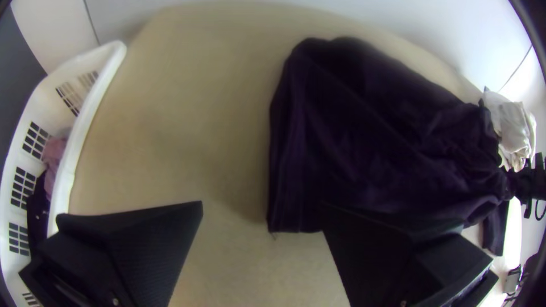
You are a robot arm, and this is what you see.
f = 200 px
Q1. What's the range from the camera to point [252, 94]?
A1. 7.8 inches

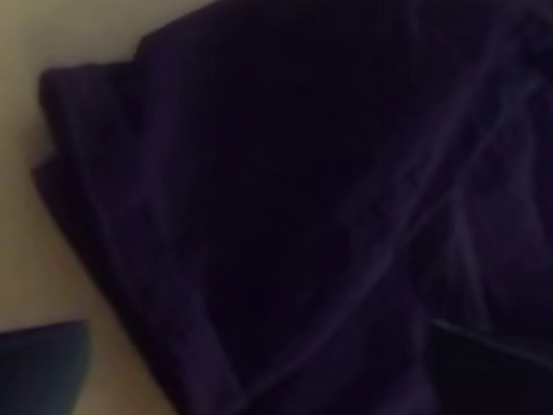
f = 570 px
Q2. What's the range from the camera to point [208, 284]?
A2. 8.3 inches

